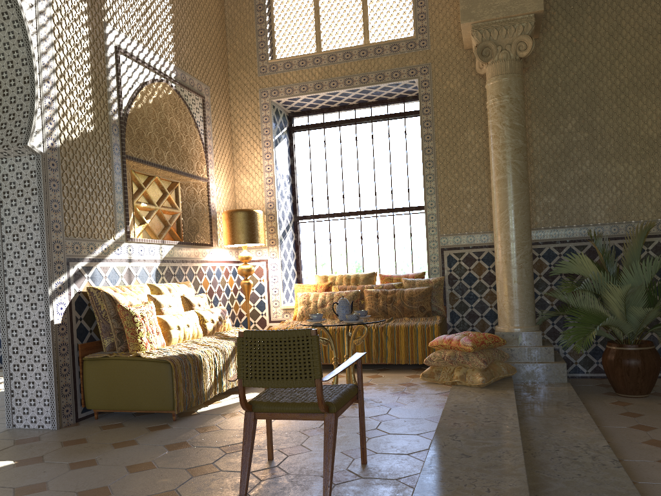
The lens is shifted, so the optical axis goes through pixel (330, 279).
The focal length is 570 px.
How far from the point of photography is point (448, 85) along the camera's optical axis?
10011 mm

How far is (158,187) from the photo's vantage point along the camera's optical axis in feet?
30.1

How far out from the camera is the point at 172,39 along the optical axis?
923cm

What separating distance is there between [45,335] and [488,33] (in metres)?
7.55

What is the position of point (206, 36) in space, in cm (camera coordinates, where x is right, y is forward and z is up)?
(-225, 1036, 441)

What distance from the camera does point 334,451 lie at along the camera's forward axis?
4.13 m

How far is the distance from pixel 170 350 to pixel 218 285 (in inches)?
138

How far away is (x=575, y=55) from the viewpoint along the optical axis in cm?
943

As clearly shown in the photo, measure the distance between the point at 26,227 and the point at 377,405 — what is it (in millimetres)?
4526

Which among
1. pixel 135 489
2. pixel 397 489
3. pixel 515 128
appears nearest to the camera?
pixel 397 489

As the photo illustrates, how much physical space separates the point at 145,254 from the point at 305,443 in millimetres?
4188

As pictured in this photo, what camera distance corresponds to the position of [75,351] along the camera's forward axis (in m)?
6.77

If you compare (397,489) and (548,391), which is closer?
(397,489)

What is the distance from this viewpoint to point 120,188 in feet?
25.4

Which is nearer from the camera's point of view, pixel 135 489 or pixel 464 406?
pixel 135 489

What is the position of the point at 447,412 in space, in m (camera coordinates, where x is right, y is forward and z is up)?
(1.28, 6.29, -1.46)

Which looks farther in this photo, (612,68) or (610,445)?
(612,68)

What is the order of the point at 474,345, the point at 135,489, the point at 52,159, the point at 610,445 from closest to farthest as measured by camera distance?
the point at 135,489 → the point at 610,445 → the point at 52,159 → the point at 474,345

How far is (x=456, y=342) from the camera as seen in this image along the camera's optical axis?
7792 millimetres

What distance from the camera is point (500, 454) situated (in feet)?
15.7

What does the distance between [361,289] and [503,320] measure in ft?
8.00

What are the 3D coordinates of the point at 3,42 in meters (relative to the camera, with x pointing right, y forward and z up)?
(-3.66, 6.39, 2.66)

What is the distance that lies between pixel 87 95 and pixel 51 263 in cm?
226
